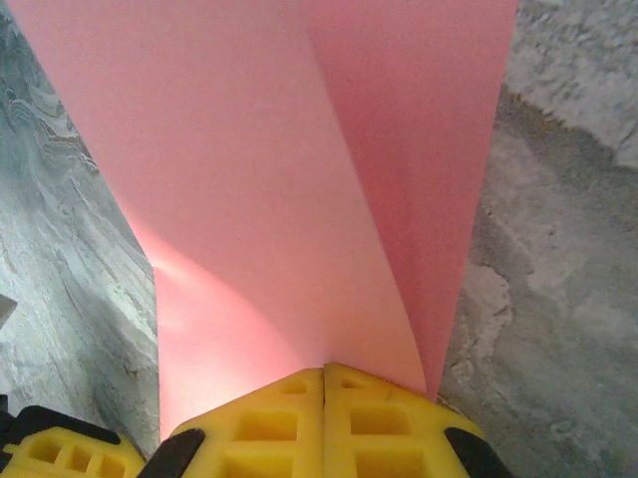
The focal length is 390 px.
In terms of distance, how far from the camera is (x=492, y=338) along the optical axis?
0.071 metres

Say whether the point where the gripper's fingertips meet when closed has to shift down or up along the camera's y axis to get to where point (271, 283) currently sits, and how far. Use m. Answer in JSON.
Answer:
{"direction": "up", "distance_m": 0.024}

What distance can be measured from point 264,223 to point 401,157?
0.040 m

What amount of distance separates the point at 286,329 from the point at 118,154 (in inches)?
3.70

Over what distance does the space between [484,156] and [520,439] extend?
0.051m

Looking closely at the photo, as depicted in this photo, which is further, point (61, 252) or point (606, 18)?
point (61, 252)

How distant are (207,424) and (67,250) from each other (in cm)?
16.3

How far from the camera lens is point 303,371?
0.087m

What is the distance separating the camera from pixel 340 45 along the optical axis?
79 millimetres

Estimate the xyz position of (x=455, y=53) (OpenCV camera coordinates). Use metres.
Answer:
(0.023, -0.032, 0.067)

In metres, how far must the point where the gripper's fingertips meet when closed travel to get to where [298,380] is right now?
0.013

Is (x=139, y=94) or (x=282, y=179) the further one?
(x=139, y=94)

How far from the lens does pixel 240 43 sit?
0.093 metres

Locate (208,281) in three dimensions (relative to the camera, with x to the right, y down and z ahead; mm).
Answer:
(-34, 13, 118)

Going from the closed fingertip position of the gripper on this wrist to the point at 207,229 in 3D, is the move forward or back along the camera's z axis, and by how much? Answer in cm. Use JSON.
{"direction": "forward", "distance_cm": 2.1}

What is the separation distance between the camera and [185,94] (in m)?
0.110

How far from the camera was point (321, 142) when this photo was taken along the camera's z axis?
85mm

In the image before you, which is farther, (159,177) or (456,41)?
(159,177)

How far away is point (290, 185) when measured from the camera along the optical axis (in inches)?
3.63

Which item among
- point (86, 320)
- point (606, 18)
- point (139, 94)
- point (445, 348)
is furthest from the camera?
point (86, 320)

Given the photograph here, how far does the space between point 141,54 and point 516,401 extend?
136 millimetres

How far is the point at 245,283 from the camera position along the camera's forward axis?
4.24 inches

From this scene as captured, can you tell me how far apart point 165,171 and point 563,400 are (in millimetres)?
117

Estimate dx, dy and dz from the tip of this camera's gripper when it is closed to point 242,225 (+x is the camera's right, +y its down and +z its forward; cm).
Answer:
(-2.2, -3.9, 1.1)

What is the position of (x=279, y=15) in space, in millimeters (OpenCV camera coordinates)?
(-9, -50, 86)

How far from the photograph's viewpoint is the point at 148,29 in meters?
0.115

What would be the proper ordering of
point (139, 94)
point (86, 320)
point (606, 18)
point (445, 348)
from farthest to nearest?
point (86, 320) → point (139, 94) → point (445, 348) → point (606, 18)
